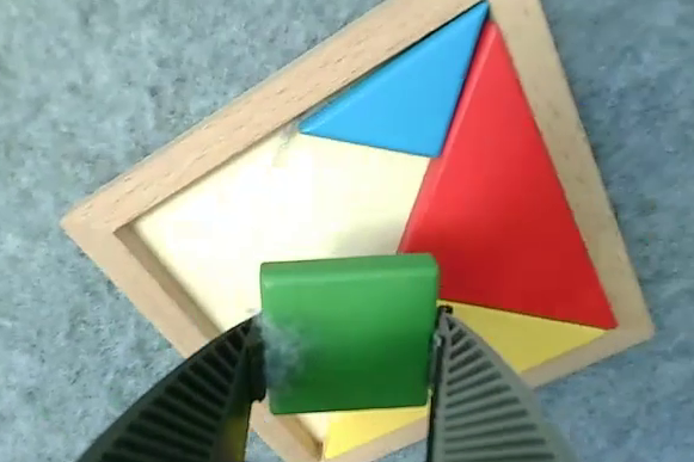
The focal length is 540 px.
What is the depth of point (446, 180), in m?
0.131
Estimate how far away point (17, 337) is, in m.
0.161
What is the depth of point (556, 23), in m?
0.125
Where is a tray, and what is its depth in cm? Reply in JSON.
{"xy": [275, 115], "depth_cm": 12.4}
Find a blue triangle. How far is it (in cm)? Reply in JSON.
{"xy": [407, 90], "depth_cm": 12.1}
